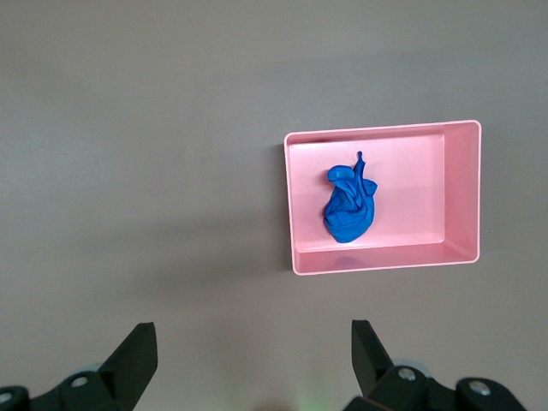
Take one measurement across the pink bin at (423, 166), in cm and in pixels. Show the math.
True size ≈ 33.4 cm
Edge pixels: (289, 204), (478, 191)
Size in pixels = √((478 - 289)² + (204 - 191)²) = 189 px
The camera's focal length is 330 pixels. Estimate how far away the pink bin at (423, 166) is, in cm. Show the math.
Distance from the camera = focal length · true size / size in pixels = 330 · 33.4 / 189 = 58.3 cm
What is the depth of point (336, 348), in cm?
70.0
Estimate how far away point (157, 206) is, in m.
0.66
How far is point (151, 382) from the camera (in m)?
0.71
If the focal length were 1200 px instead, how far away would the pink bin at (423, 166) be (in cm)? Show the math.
Distance from the camera = focal length · true size / size in pixels = 1200 · 33.4 / 189 = 212.1 cm
